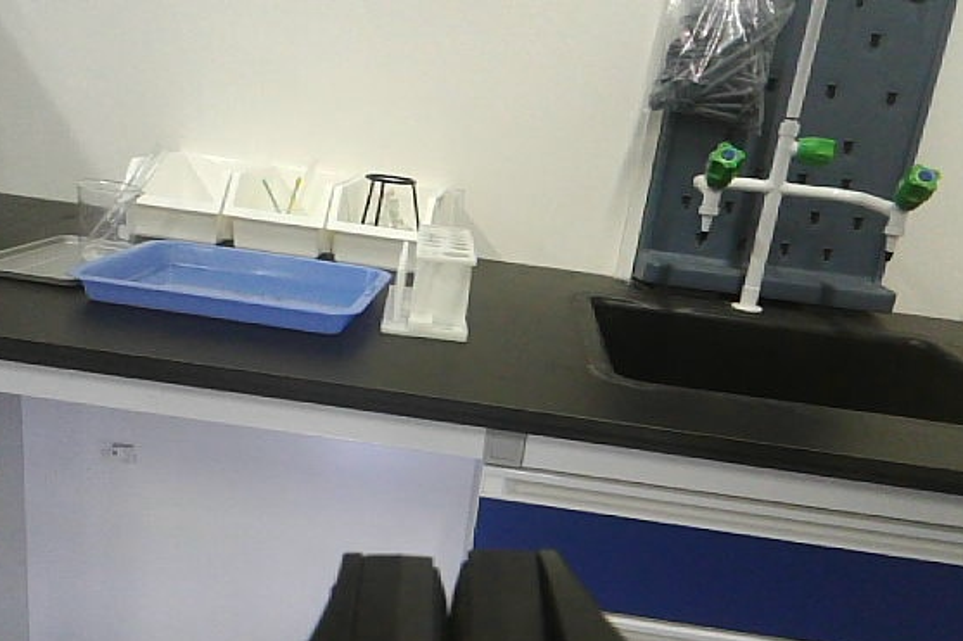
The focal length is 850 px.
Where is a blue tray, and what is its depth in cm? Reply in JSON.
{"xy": [263, 277], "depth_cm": 113.9}
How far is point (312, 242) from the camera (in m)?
1.30
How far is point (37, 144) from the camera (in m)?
1.51
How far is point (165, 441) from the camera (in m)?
1.25
